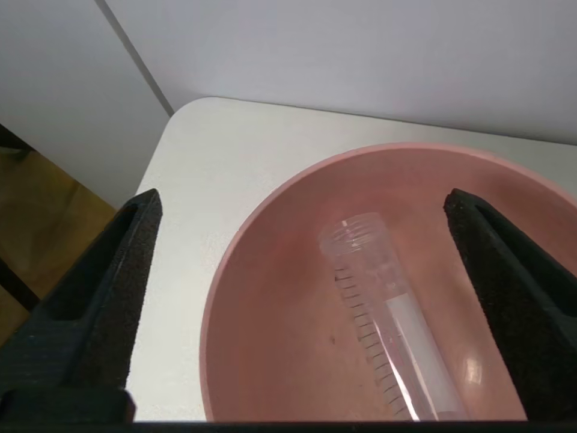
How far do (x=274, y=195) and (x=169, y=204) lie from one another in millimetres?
117

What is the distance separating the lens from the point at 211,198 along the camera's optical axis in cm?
24.5

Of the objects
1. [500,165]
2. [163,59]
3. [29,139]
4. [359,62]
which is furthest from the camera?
[29,139]

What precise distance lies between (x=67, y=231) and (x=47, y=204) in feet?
0.414

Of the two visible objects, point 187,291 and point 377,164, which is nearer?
point 377,164

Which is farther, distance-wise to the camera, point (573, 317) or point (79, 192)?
point (79, 192)

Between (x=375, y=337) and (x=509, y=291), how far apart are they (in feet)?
0.338

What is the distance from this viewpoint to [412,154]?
0.159m

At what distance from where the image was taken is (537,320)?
0.082 meters

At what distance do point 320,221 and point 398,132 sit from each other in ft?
0.324

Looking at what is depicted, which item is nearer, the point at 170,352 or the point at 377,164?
the point at 377,164

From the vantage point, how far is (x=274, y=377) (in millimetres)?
170

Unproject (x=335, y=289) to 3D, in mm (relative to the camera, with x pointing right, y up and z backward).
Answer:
(24, -37, -199)

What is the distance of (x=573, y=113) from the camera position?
209 mm

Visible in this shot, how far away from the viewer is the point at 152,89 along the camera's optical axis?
0.931ft

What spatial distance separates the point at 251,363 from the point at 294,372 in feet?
0.110

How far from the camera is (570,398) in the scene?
0.072 metres

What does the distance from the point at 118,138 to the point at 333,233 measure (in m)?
0.320

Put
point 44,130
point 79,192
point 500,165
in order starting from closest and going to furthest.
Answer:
point 500,165, point 44,130, point 79,192

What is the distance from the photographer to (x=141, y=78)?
27.3 cm

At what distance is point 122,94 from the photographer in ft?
1.013

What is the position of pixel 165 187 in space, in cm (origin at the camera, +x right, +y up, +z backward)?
(-8.1, 1.9, -25.2)

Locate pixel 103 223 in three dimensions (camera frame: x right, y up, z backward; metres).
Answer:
(-0.546, -0.021, -1.120)
